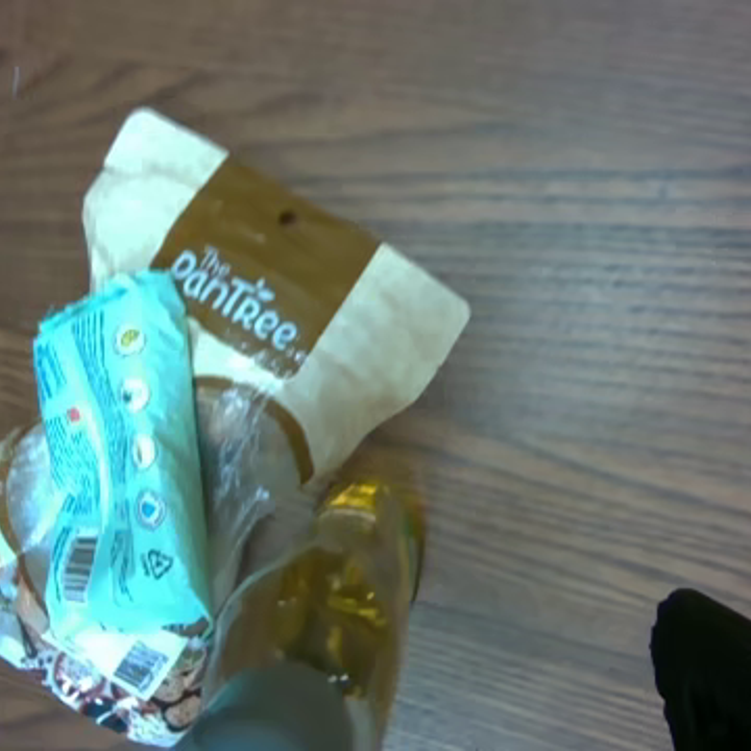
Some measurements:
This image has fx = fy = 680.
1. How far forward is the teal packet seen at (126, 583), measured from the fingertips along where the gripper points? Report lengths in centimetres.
10.1 cm in the pointing direction.
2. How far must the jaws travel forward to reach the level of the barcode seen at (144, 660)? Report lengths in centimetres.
Approximately 11.4 cm.
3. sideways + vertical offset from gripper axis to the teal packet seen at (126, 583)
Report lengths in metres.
Move 0.070 m left and 0.084 m down.
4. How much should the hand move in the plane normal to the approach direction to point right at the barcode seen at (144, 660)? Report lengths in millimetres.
You'd move 73 mm left and 134 mm down.
